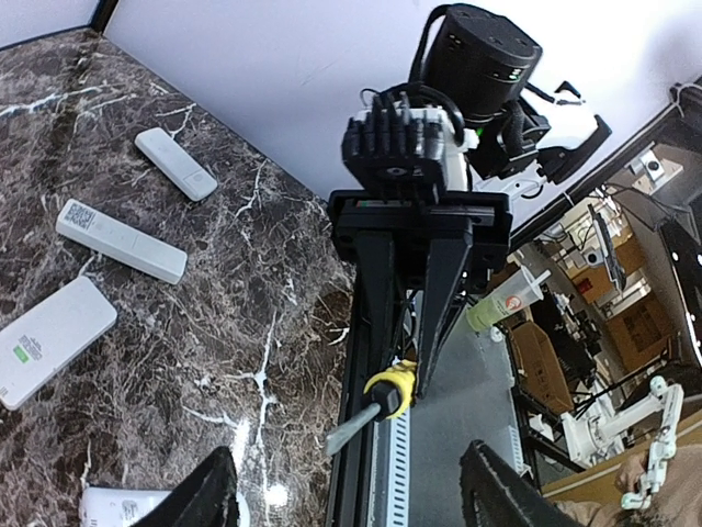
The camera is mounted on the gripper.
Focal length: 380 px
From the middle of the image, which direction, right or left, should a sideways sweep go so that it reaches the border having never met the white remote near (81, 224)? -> Right
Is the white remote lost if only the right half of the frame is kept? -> Yes
